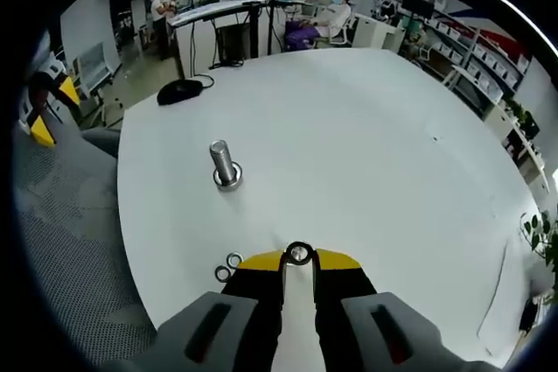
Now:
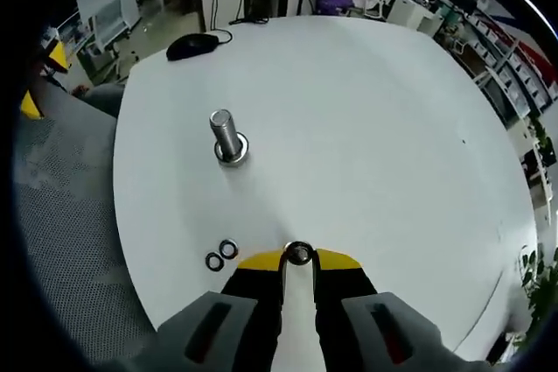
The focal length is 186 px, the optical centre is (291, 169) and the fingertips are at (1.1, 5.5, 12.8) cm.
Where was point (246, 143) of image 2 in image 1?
[239, 169]
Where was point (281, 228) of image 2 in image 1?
[277, 236]
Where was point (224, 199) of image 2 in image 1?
[224, 219]
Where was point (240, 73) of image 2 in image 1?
[226, 112]
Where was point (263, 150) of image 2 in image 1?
[255, 174]
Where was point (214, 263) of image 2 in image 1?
[222, 275]
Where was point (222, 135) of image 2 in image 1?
[220, 161]
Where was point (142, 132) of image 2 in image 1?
[143, 168]
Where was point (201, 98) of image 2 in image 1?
[194, 135]
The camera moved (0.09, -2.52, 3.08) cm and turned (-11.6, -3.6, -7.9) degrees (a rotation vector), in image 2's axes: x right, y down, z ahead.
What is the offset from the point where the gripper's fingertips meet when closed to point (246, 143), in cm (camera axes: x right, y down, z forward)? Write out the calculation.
Same point in image 1: (239, 169)
Lens distortion: small
Corrected for the turn = (239, 169) rotated by (11.6, 3.6, 7.9) degrees = (253, 125)
Shift in y = 125 - 143 = -18 px
Pixels from centre = 125 - 169 = -44 px
Depth = (focal length × move down - pixels from centre × move ahead) / shift = (186 × (-2.52) - (-44) × 3.08) / (-18) = (-468.72 - (-135.52)) / (-18) = -333.2 / (-18) = 18.5 cm
Right of the camera ≈ -4.7 cm
Down from the camera ≈ -2.8 cm
From the fingertips = (right, down, depth) - fingertips = (-4.7, -2.8, 18.5) - (1.1, 5.5, 12.8) = (-5.8, -8.3, 5.7) cm
Between the fingers? no
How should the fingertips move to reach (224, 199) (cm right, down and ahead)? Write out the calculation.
Same point in image 1: (224, 219)
Lens distortion: small
Corrected for the turn = (224, 219) rotated by (11.6, 3.6, 7.9) degrees = (235, 171)
Shift in y = 171 - 199 = -28 px
Pixels from centre = 171 - 169 = 2 px
Depth = (focal length × move down - pixels from centre × move ahead) / shift = (186 × (-2.52) - 2 × 3.08) / (-28) = (-468.72 - 6.16) / (-28) = -474.88 / (-28) = 17.0 cm
Right of the camera ≈ -6.5 cm
Down from the camera ≈ 2.8 cm
From the fingertips = (right, down, depth) - fingertips = (-6.5, 2.8, 17.0) - (1.1, 5.5, 12.8) = (-7.6, -2.7, 4.2) cm
Between the fingers? no
